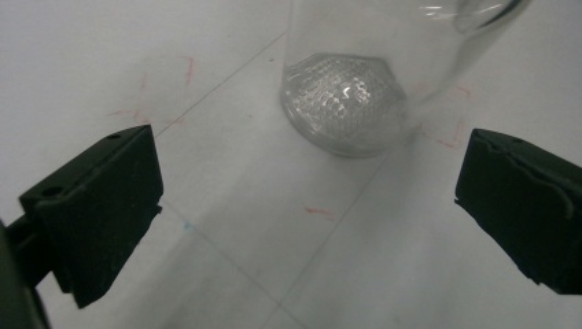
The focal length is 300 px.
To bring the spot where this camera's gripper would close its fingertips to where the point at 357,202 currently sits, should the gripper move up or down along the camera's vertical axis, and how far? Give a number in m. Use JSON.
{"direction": "down", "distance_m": 0.022}

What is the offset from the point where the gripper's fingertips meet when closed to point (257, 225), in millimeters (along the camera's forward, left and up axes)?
(21, 19, -31)

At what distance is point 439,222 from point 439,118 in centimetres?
6.0

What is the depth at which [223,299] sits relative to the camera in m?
0.115

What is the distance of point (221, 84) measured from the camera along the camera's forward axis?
0.520ft

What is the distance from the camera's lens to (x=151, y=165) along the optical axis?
0.266 feet

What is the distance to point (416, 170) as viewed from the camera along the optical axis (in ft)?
0.486

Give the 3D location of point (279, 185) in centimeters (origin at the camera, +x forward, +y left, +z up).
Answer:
(13.7, 0.5, -1.0)

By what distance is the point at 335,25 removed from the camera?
0.186 meters

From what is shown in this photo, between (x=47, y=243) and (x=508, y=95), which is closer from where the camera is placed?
(x=47, y=243)

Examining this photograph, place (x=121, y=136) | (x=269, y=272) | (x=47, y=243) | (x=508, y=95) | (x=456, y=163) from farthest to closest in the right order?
(x=508, y=95)
(x=456, y=163)
(x=269, y=272)
(x=121, y=136)
(x=47, y=243)

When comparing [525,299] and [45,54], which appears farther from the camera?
[45,54]

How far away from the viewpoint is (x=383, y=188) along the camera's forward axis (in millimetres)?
142

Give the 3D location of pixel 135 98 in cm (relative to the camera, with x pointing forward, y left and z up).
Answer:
(14.9, 7.9, 3.4)

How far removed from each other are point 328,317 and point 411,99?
12.1cm

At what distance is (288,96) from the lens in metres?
0.159

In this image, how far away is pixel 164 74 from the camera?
0.515 feet

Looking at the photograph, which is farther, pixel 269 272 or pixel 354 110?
pixel 354 110

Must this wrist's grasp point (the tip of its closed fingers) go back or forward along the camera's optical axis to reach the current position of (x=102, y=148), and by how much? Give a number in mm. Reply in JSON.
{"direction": "back", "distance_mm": 38}

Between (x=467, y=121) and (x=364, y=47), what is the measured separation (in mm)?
73

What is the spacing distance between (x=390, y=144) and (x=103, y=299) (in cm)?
14.2

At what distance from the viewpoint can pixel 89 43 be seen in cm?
16.1

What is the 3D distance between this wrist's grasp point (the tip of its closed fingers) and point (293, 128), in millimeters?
46

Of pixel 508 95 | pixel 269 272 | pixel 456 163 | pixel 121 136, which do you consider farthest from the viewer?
pixel 508 95

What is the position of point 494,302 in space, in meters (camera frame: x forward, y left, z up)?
(0.125, -0.086, -0.058)

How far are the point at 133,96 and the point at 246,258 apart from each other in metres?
0.099

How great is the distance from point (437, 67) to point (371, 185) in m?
0.093
